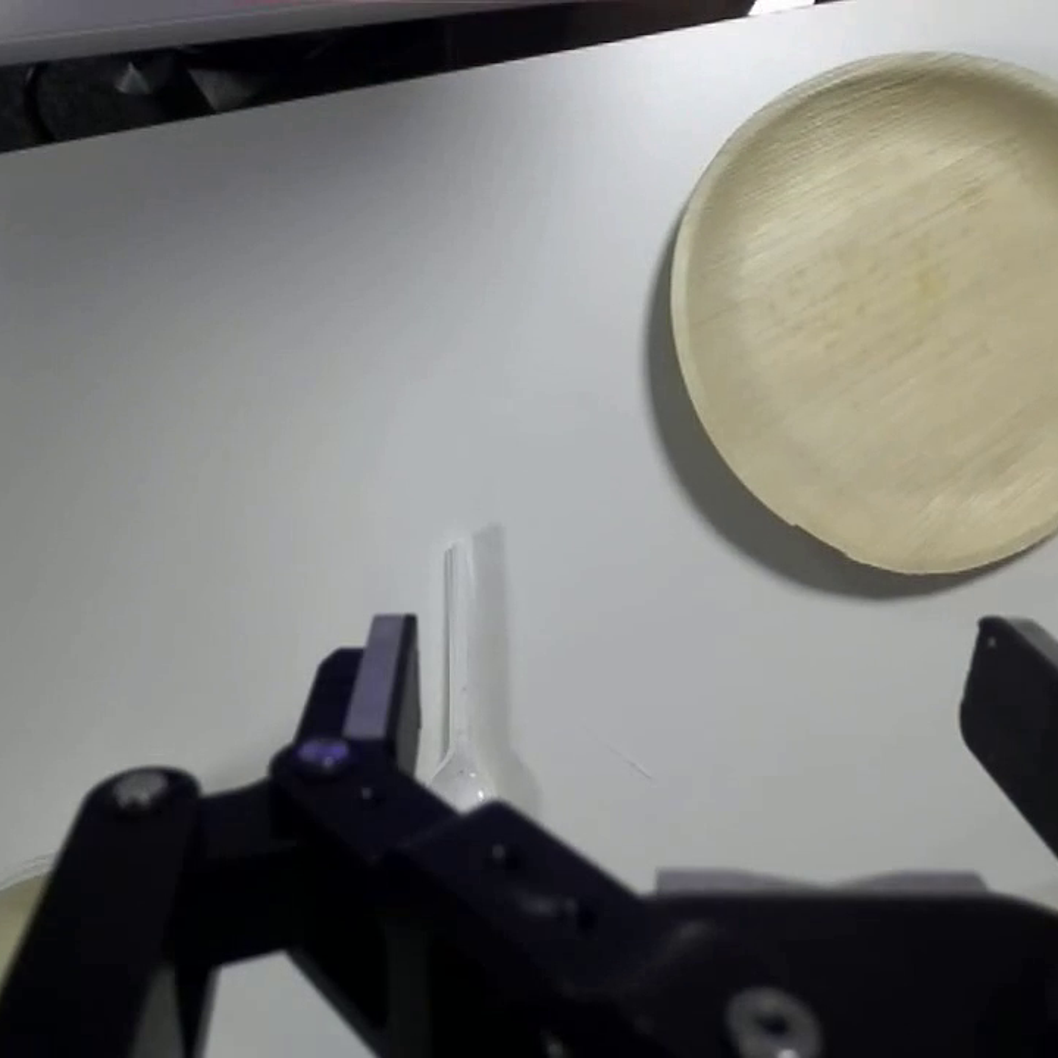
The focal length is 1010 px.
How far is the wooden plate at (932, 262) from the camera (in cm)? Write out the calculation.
Actual span: about 24.1 cm
Edges: (797, 525), (1050, 82)
Apparent span = sqrt((1050 - 797)^2 + (525 - 82)^2) = 510 px
Depth = focal length * actual span / apparent span = 1010 * 24.1 / 510 = 47.7 cm
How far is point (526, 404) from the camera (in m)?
0.508
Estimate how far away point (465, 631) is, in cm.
51.2
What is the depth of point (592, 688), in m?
0.514
